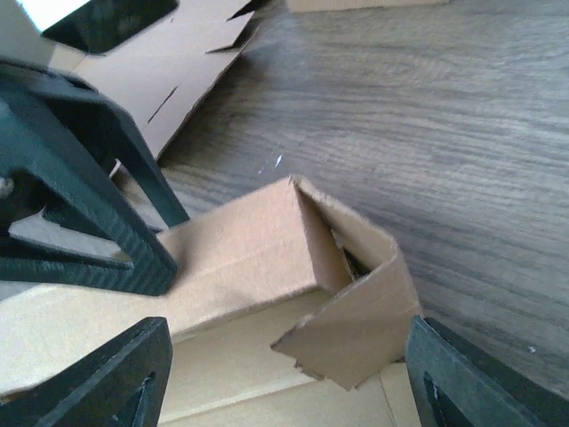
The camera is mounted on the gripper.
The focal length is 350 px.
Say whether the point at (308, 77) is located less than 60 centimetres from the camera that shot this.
Yes.
